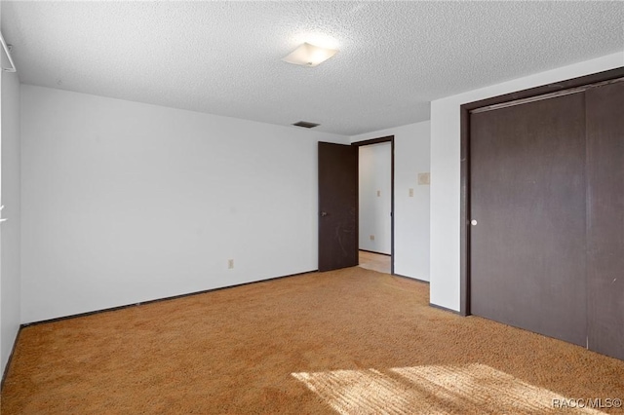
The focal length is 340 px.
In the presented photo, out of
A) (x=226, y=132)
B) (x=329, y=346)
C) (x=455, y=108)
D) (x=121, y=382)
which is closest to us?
(x=121, y=382)

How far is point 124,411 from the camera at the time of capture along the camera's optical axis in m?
1.86

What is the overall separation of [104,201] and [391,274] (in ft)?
12.7

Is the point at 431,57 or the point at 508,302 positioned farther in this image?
the point at 508,302

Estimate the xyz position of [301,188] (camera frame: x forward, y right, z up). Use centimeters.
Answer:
(517, -16, 29)

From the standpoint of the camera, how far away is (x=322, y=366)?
2346 mm

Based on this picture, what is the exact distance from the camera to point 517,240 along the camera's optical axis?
302cm

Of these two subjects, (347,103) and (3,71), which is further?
(347,103)

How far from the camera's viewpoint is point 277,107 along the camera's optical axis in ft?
12.9

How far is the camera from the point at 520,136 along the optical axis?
299 centimetres

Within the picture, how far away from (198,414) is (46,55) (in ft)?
8.88

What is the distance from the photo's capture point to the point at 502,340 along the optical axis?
2.77 m

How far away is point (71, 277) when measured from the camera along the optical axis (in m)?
3.32

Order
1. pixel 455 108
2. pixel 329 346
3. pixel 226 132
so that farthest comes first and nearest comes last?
pixel 226 132
pixel 455 108
pixel 329 346

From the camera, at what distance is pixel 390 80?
9.86ft

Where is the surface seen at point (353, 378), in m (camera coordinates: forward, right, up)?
(2.19, 0.27, -1.12)

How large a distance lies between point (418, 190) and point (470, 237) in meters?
1.51

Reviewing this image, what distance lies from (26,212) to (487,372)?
4.05 meters

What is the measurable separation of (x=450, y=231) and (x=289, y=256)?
7.90ft

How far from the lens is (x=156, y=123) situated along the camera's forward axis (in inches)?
150

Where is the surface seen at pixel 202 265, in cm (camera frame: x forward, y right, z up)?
(417, -136, -72)

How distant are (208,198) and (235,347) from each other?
2102 millimetres

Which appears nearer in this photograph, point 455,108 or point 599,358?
point 599,358
